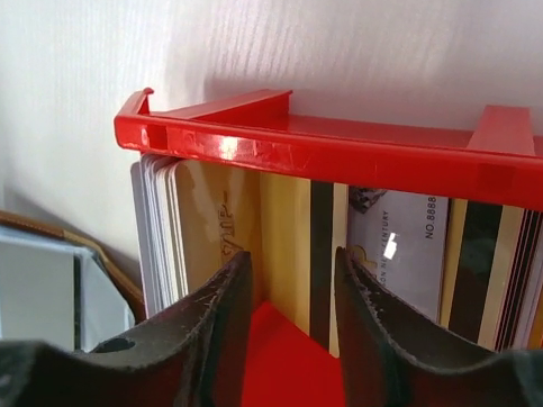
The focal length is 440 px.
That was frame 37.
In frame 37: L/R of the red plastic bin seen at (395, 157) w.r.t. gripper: right
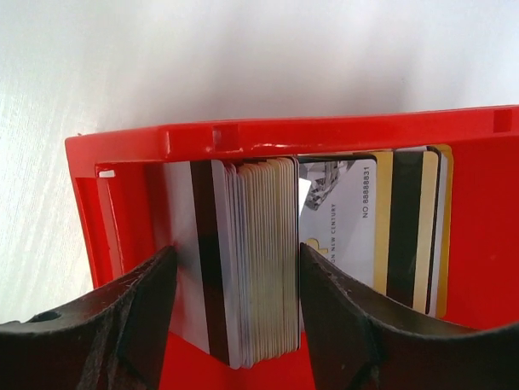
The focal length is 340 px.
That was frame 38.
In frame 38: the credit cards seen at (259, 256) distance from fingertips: 18 millimeters
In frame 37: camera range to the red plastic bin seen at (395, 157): 98 millimeters
